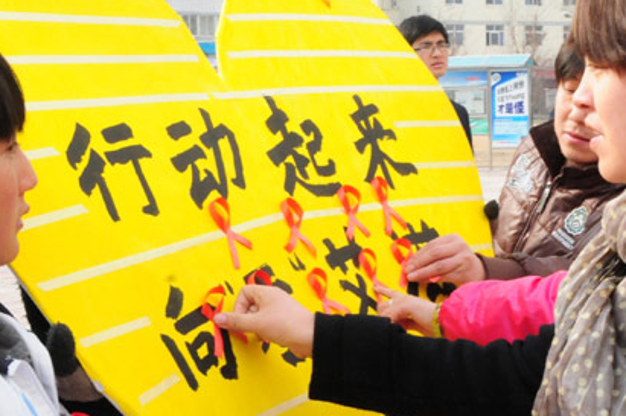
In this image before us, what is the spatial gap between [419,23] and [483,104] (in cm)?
1935

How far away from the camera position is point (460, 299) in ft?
5.79

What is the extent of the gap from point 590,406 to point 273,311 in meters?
0.55

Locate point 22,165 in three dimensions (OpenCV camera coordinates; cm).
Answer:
(-34, -5, 128)

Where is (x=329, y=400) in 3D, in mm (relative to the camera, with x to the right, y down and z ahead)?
(24, 271, 1520)

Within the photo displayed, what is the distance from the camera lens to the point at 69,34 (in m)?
1.51

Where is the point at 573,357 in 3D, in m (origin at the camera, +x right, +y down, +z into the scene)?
(0.28, 0.16, 1.16)

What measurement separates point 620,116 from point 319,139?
0.82 metres

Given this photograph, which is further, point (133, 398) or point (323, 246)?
point (323, 246)

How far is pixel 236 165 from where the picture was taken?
1.72m

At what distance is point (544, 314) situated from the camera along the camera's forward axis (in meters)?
1.70

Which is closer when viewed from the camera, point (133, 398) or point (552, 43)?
point (133, 398)

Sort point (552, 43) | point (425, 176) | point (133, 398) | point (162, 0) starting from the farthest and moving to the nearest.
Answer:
1. point (552, 43)
2. point (425, 176)
3. point (162, 0)
4. point (133, 398)

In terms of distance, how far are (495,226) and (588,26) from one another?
1174 mm

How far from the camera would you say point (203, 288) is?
5.11 ft

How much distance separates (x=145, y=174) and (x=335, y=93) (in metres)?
0.57

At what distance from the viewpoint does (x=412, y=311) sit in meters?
1.83

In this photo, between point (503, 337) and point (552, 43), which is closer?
point (503, 337)

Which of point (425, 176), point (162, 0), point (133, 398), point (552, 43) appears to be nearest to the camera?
point (133, 398)

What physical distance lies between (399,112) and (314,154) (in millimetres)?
337

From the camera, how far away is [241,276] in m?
1.64

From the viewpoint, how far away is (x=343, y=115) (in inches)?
79.3

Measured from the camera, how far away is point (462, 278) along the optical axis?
2.00 meters
